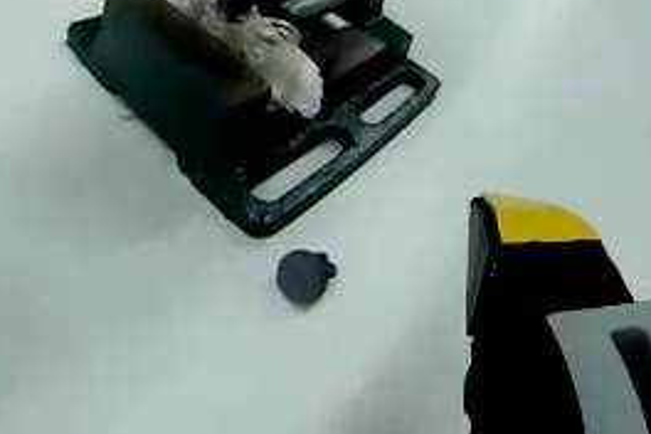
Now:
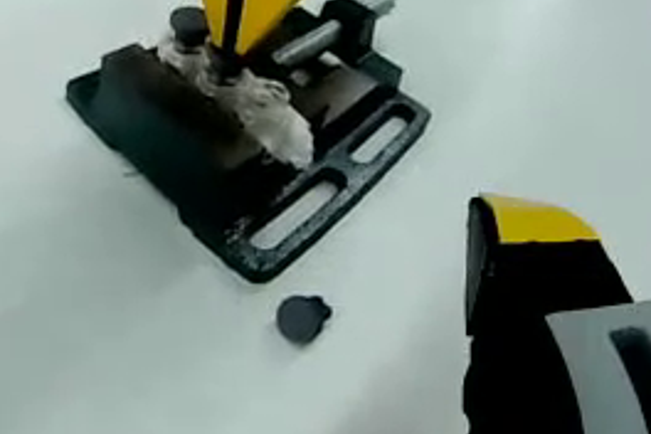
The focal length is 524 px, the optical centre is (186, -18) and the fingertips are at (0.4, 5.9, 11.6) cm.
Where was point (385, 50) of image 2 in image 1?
[396, 16]
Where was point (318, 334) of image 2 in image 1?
[322, 294]
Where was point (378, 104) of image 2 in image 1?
[387, 69]
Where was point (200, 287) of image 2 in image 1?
[200, 239]
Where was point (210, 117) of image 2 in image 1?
[216, 57]
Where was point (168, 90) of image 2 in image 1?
[173, 26]
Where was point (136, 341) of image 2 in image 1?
[128, 293]
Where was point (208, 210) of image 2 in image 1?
[208, 158]
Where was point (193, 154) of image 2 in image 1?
[195, 93]
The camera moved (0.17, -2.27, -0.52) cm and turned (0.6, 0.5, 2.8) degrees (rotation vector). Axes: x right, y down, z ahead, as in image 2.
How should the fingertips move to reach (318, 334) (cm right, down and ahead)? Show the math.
Same point in image 1: (322, 294)
Lens distortion: too large to triangulate
Depth ≈ 15.4 cm
Right of the camera ≈ 4.8 cm
Down from the camera ≈ 12.8 cm
Offset = (right, down, depth) − fingertips = (4.8, 12.8, 15.4) − (0.4, 5.9, 11.6) = (4.4, 6.9, 3.8) cm
If I closed now, would that point be between the fingertips? no
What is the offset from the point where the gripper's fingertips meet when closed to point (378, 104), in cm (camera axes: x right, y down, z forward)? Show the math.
Same point in image 1: (387, 69)
Lens distortion: too large to triangulate
Depth ≈ 26.1 cm
Right of the camera ≈ 10.3 cm
Down from the camera ≈ 6.6 cm
Offset = (right, down, depth) − fingertips = (10.3, 6.6, 26.1) − (0.4, 5.9, 11.6) = (9.9, 0.7, 14.5) cm
If I closed now, would that point be between the fingertips? no
